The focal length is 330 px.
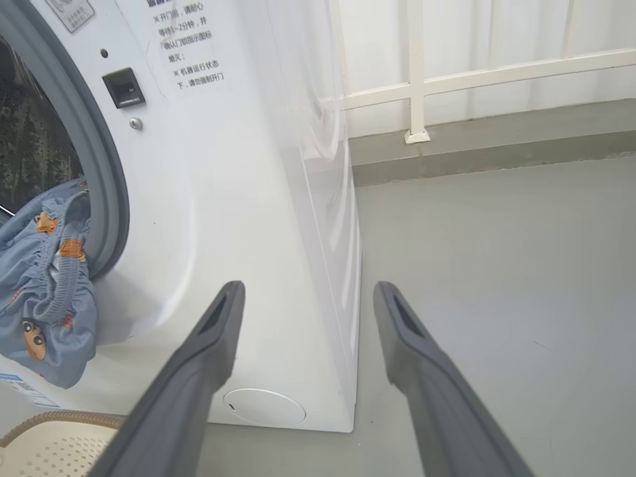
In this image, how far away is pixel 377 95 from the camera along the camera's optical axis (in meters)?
0.846

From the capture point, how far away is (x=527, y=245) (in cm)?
63.0

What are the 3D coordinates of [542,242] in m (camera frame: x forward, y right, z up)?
(0.627, 0.419, -0.008)

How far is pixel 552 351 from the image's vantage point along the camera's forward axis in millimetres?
455

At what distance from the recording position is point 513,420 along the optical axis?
39.2 centimetres

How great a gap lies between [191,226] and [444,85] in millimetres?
817

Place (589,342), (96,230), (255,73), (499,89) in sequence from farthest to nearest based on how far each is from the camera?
(499,89)
(589,342)
(96,230)
(255,73)

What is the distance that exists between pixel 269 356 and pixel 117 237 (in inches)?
6.81

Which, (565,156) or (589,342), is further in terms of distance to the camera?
(565,156)

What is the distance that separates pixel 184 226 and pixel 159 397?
193mm

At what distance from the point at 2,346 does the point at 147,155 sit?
24.6cm

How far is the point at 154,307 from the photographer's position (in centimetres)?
30.7

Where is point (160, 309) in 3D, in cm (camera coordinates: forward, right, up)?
(30.2, -15.0, -6.8)

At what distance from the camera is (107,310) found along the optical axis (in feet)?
1.088

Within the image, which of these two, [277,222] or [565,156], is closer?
[277,222]

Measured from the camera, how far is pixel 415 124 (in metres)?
0.907

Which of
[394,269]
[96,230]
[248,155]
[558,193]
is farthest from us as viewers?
[558,193]

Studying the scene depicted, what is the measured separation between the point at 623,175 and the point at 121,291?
98.9 cm

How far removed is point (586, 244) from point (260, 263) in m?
0.638

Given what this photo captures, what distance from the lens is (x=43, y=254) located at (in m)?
0.282

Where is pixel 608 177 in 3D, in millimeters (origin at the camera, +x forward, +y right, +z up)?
(743, 649, 137)

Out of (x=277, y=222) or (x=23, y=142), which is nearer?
(x=277, y=222)

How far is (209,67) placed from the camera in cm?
16.2
